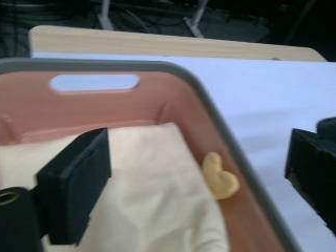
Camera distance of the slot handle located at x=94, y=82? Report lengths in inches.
12.5 in

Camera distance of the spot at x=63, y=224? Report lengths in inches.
2.5 in

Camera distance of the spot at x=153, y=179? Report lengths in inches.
8.3 in

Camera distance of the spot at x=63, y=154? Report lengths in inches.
2.8 in

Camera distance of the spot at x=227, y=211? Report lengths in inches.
8.2 in

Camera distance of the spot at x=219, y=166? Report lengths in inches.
8.1 in

